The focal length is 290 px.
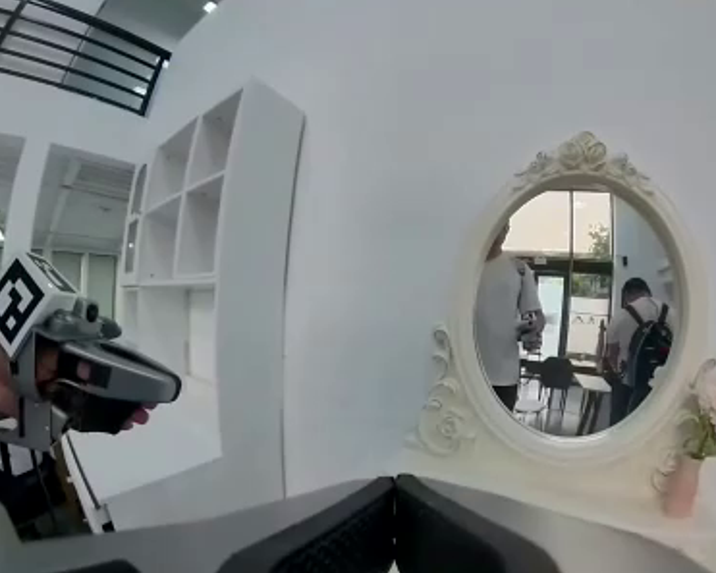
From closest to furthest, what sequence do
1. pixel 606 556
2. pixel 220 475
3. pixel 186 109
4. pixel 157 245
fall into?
pixel 606 556 → pixel 220 475 → pixel 157 245 → pixel 186 109

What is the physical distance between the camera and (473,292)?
24.17 inches

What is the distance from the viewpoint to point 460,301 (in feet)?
2.048

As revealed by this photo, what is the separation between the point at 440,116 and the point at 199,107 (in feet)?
5.356

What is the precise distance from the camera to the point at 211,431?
2.942 feet

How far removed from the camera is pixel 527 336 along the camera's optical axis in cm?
56.8

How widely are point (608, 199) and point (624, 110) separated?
24.2 cm

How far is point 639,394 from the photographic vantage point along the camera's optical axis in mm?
422

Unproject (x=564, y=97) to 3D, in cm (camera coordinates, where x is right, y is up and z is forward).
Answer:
(47.6, 48.7, 57.0)

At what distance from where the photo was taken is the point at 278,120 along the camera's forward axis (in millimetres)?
954

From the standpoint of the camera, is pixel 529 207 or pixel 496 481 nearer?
pixel 496 481

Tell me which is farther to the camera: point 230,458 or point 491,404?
point 230,458

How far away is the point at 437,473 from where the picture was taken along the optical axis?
21.73 inches

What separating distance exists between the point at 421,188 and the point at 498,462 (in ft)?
2.291

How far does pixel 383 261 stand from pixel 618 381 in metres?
0.639

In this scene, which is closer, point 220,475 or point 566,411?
point 566,411

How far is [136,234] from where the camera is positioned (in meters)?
1.250

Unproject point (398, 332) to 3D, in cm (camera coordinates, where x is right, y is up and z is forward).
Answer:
(10.3, -11.8, 74.3)

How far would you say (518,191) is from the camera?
22.81 inches

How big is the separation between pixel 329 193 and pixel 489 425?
2.614 feet

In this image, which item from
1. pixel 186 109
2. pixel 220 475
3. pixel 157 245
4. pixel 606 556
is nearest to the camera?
pixel 606 556

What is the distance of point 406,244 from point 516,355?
388 millimetres

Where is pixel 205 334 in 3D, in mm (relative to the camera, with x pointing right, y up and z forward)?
(-711, -203, 1296)
